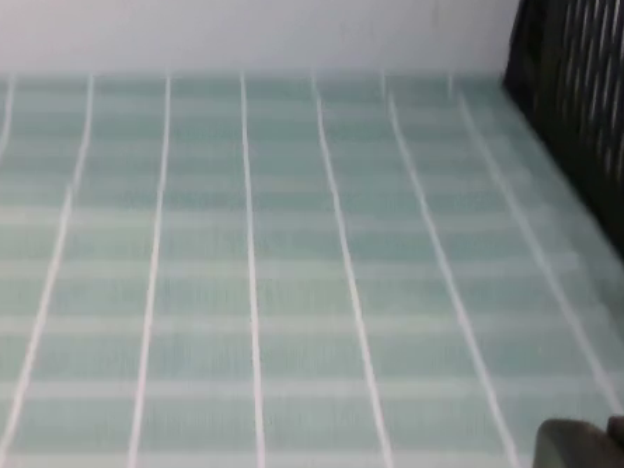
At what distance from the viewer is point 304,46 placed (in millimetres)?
589

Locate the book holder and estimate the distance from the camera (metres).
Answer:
(609, 76), 0.464 metres

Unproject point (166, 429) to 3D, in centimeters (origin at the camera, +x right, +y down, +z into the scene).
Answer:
(-5.8, 7.9, 33.8)

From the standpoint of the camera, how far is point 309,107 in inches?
22.47

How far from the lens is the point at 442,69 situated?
61.0cm

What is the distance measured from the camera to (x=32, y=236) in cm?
43.8

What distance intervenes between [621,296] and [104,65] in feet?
1.187

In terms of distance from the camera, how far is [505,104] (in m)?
0.588

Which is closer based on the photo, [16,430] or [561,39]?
[16,430]

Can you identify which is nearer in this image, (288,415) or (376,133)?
(288,415)

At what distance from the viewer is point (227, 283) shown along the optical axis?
0.416m

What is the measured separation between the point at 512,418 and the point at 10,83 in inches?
15.63

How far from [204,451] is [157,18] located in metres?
0.333

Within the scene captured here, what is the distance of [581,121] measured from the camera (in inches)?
19.43

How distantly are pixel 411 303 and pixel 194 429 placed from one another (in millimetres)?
127

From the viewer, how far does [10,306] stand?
0.393 m

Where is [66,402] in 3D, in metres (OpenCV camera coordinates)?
(-0.101, 0.070, 0.346)
